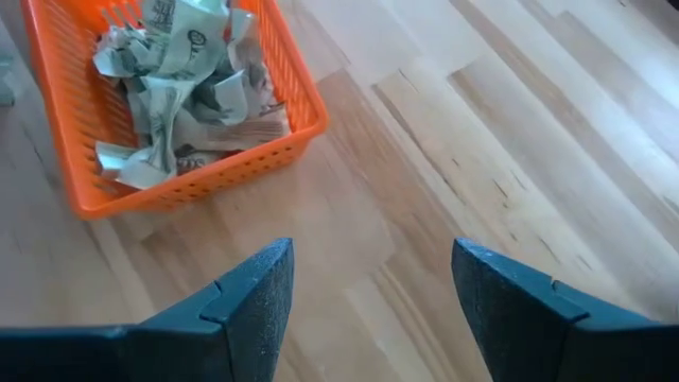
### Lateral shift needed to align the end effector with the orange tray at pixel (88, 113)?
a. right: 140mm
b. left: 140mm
b. left: 140mm

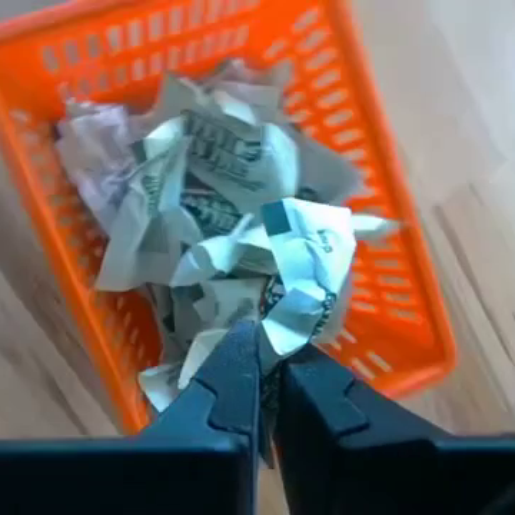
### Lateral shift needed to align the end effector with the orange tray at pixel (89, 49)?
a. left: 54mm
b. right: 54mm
a. left: 54mm

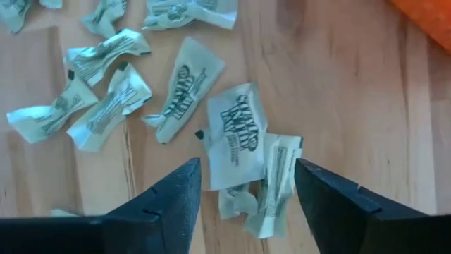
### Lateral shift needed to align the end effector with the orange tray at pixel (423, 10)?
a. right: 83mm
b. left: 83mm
a. right: 83mm

